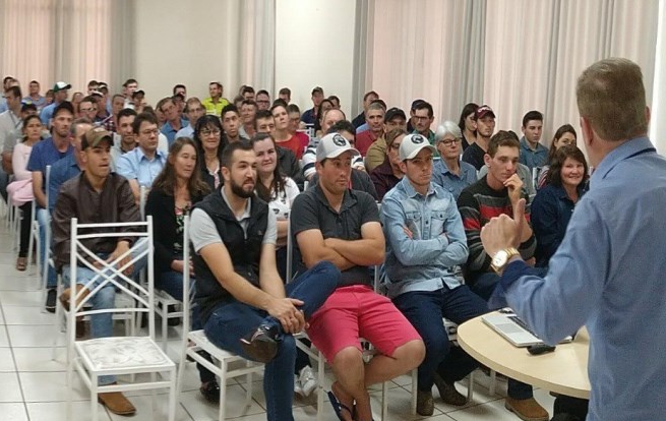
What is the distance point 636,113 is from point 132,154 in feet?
13.4

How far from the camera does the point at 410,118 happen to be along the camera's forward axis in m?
7.61

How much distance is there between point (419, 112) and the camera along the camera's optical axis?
7.11 meters

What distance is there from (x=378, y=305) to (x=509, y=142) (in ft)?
3.50

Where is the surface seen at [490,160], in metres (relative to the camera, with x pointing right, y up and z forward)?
(0.76, 0.24, 4.06)

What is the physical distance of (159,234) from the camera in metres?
4.11

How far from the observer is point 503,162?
13.1 feet

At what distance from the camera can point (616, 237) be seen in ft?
5.24

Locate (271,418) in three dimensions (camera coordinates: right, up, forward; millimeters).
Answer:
(-227, -774, 3129)

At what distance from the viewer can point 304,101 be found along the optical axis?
11.0 m

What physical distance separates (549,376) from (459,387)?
6.30 feet

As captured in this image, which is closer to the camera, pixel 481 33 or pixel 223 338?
pixel 223 338

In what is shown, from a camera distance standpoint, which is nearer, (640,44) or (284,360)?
(284,360)

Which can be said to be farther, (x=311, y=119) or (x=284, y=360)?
(x=311, y=119)

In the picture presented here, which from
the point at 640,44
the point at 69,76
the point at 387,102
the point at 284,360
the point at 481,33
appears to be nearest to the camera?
the point at 284,360

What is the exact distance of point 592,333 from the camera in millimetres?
1712

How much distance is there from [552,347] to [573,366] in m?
0.12

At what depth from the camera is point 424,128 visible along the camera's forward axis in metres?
7.12

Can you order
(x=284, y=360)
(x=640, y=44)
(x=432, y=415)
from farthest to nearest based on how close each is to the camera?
1. (x=640, y=44)
2. (x=432, y=415)
3. (x=284, y=360)

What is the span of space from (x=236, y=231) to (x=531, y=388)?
151cm

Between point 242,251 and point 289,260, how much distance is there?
1.16 ft

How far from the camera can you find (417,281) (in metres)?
3.83

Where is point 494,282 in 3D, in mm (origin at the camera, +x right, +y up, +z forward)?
(764, -339, 3974)
